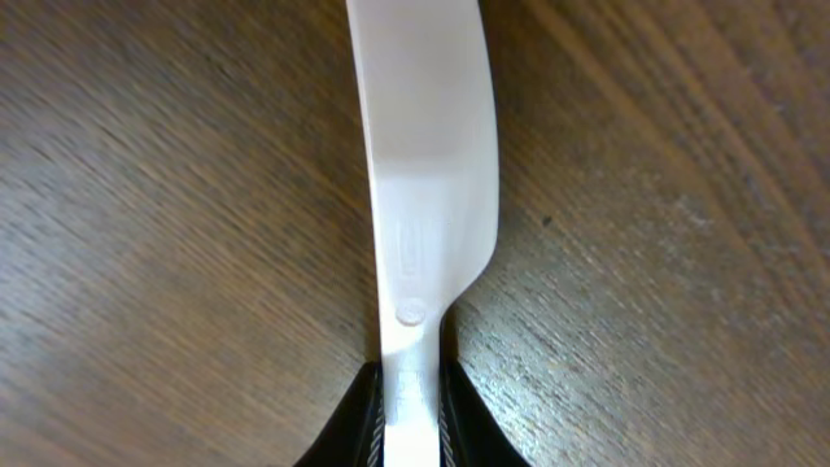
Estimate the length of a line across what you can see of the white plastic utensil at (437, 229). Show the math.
Real span ≈ 2.1 cm
Edges: (375, 234), (495, 225)
Span in the image = √((495 − 375)² + (234 − 225)²) = 120 px
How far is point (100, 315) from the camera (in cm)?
9.6
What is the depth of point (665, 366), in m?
0.093
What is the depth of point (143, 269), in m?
0.089
